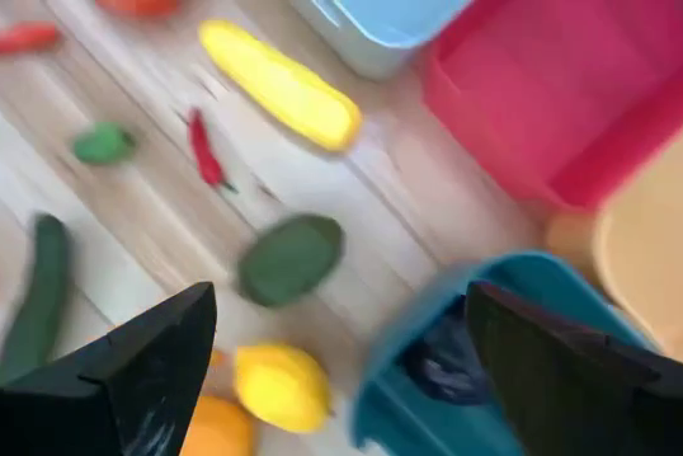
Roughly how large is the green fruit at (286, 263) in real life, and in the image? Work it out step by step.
Physical span ≈ 7.0 cm
Endpoints: (251, 299), (331, 219)
Apparent span = √((331 - 251)² + (299 - 219)²) = 113 px
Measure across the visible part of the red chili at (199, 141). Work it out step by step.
Physical span ≈ 5.0 cm
Endpoints: (190, 118), (218, 185)
Apparent span = √((218 - 190)² + (185 - 118)²) = 73 px
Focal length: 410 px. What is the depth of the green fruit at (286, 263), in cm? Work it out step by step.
Distance from the camera = focal length × physical span / apparent span = 410 × 7.0 / 113 = 25.4 cm
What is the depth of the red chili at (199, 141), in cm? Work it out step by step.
Distance from the camera = focal length × physical span / apparent span = 410 × 5.0 / 73 = 28.1 cm
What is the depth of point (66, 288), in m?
0.27
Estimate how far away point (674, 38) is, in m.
0.27
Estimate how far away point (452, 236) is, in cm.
28.5
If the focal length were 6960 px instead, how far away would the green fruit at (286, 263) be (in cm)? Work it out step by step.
Distance from the camera = focal length × physical span / apparent span = 6960 × 7.0 / 113 = 431.2 cm
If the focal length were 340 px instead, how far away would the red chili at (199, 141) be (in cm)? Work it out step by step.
Distance from the camera = focal length × physical span / apparent span = 340 × 5.0 / 73 = 23.3 cm
